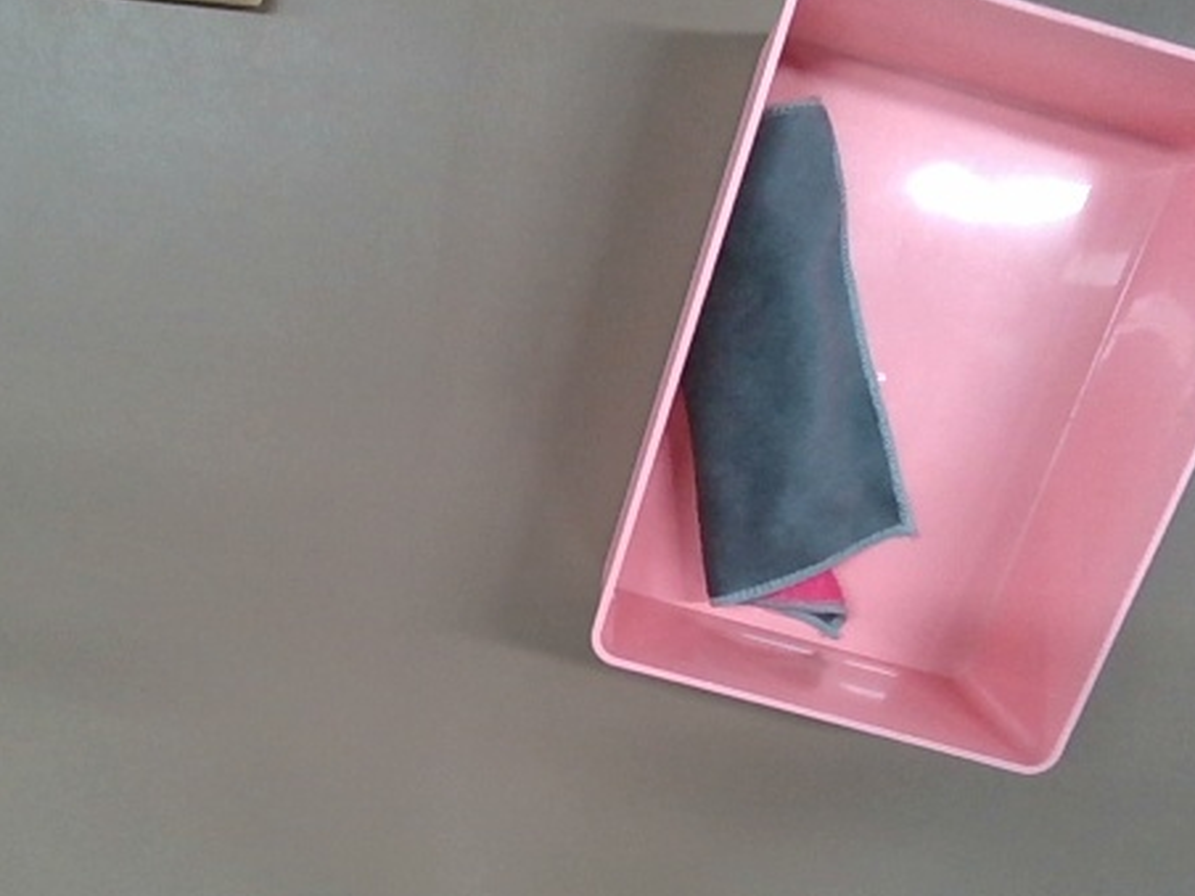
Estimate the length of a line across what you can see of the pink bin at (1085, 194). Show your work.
Real size: about 32.3 cm
Opposite edges: (864, 728), (1075, 18)
Apparent size = sqrt((1075 - 864)^2 + (728 - 18)^2) = 741 px
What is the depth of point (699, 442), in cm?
55.2
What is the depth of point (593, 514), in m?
0.58
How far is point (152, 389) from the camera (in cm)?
57.2
